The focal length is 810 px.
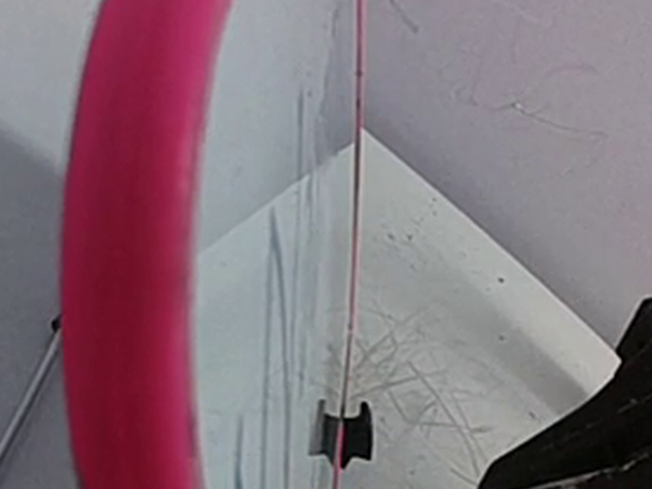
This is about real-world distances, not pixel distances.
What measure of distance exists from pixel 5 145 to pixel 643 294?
0.621 meters

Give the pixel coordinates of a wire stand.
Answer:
[12, 424]

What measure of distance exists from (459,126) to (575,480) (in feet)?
2.009

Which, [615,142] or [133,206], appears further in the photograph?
[615,142]

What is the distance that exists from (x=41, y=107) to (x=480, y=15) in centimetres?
44.3

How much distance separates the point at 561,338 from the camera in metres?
0.706

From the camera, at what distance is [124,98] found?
40 millimetres

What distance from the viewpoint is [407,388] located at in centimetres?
50.5

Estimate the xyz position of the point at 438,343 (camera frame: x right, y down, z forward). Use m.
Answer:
(0.081, 0.070, 0.569)

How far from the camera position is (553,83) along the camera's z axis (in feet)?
2.457

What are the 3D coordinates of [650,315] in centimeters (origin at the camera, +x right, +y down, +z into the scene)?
(10.5, 2.1, 24.5)

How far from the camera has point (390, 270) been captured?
60.8cm

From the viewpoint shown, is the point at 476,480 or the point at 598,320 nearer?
the point at 476,480

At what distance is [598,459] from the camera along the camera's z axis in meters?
0.216

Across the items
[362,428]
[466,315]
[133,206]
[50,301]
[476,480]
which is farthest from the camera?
[466,315]

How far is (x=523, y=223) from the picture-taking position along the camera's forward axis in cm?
80.1

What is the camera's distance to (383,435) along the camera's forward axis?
456 mm

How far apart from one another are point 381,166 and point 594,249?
232 millimetres
